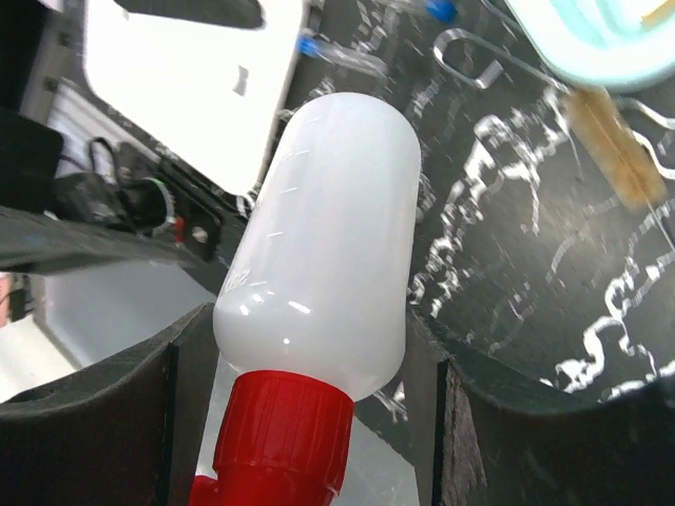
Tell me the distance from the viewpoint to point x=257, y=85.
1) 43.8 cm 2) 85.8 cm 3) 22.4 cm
1) 43.8 cm
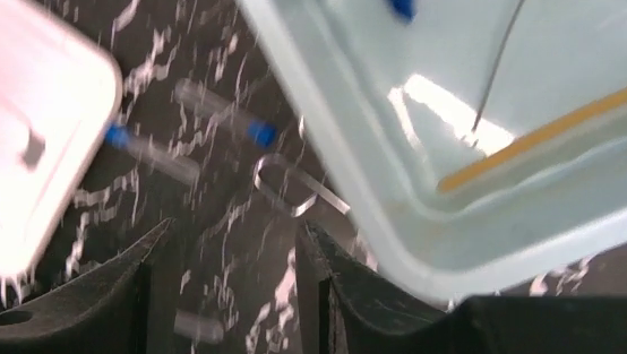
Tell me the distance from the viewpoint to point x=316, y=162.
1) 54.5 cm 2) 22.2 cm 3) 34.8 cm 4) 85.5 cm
3) 34.8 cm
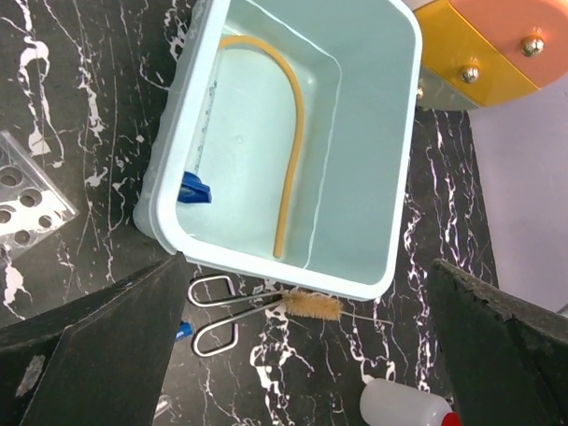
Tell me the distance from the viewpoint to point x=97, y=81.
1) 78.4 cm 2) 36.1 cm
2) 36.1 cm
